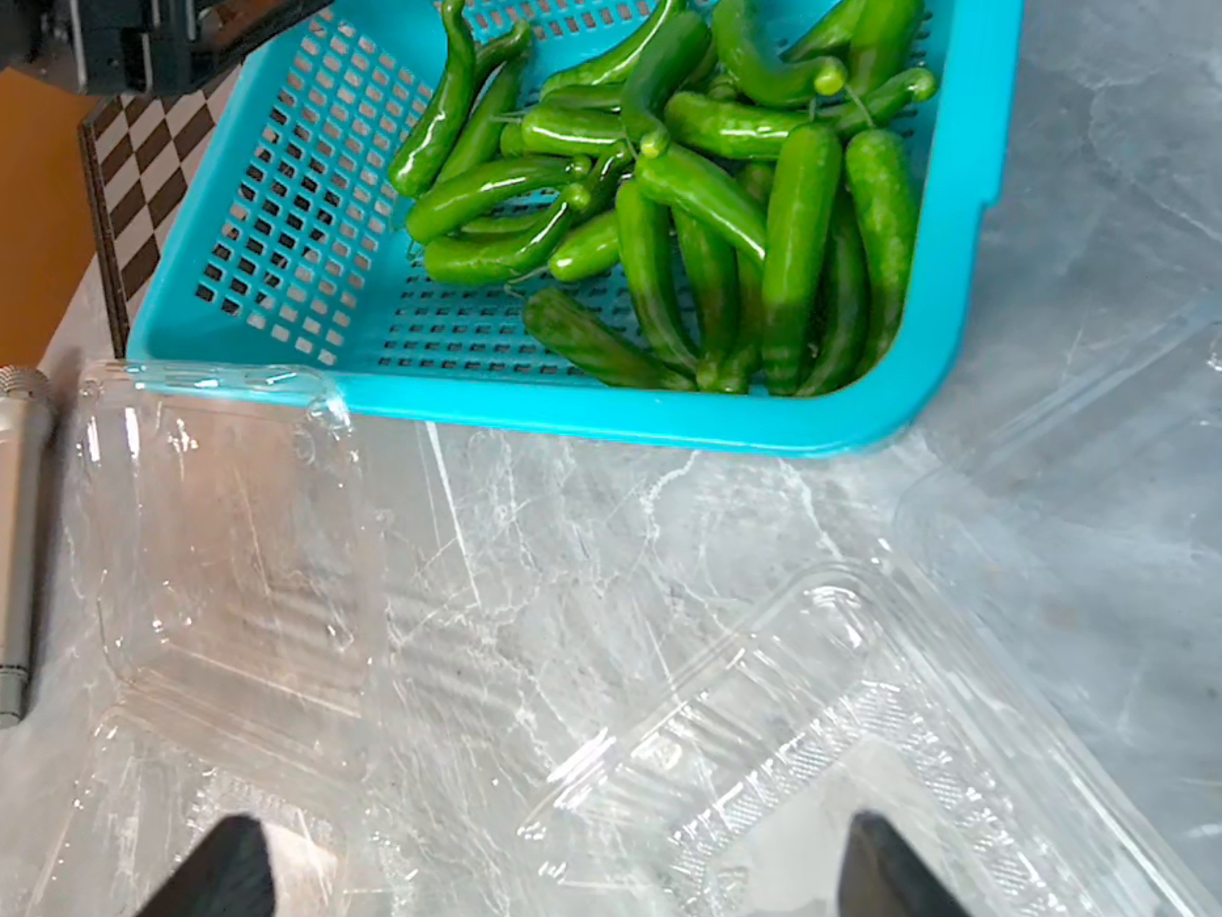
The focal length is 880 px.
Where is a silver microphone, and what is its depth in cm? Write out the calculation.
Location: (18, 414)
Endpoints: (4, 727), (17, 365)
Size in the image = √((17 - 4)² + (727 - 365)²) = 362 px
True size ≈ 22.5 cm
Distance from the camera = focal length × true size / size in the image = 880 × 22.5 / 362 = 54.7 cm
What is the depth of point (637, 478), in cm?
35.2
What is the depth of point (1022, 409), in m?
0.283
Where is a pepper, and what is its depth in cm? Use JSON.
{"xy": [561, 321], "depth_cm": 37.1}
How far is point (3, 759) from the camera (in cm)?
50.8
